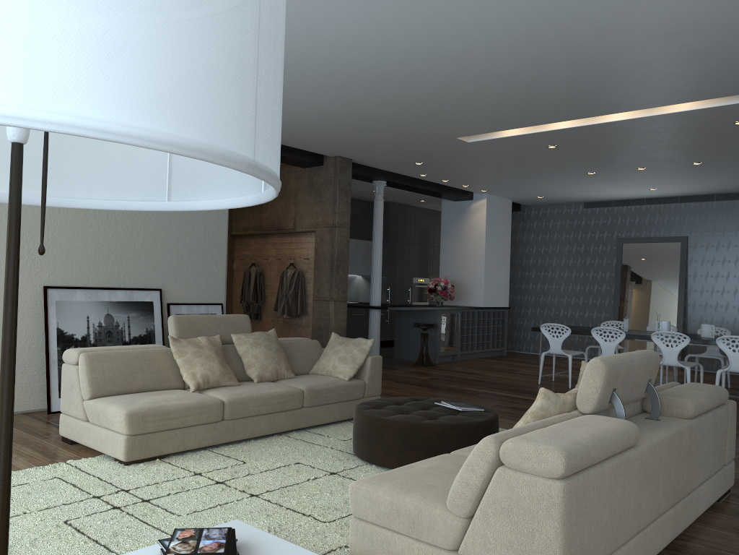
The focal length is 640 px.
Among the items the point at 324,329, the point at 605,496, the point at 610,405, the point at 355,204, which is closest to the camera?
the point at 605,496

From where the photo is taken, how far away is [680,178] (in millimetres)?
9537

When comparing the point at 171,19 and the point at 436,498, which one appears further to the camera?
the point at 436,498

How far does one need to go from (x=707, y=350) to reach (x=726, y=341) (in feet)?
6.91

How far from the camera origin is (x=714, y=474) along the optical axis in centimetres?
373

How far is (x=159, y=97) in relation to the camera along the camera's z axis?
63 cm

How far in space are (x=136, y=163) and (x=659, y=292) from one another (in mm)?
11458

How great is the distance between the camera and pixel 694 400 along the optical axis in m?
3.42

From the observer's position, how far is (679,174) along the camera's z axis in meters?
9.20

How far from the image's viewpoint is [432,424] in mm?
4177

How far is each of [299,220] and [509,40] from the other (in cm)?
516

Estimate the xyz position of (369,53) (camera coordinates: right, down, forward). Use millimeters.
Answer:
(3, -1696, 4845)

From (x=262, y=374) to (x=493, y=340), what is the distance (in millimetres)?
7365

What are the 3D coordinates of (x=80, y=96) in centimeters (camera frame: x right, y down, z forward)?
(-26, -16, 58)

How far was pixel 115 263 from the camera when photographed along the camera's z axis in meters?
6.35

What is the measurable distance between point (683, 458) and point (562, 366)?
778 centimetres

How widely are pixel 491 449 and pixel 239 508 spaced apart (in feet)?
5.51

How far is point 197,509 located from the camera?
3391 millimetres

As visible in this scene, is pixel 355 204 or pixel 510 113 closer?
pixel 510 113

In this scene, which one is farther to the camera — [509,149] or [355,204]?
[355,204]

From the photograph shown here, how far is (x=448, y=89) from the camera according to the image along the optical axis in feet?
18.5

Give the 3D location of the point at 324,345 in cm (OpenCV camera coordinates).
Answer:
(-62, 92, 877)

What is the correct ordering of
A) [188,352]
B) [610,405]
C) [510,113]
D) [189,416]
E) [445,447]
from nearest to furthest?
[610,405]
[445,447]
[189,416]
[188,352]
[510,113]
